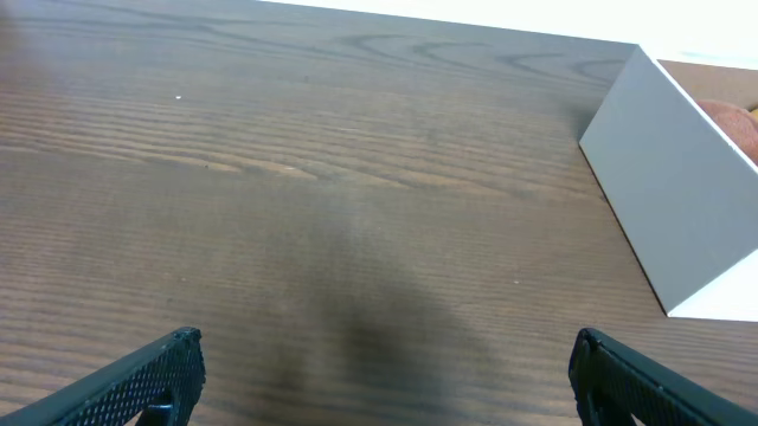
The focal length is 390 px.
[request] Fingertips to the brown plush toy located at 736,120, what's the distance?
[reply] About 12 in.
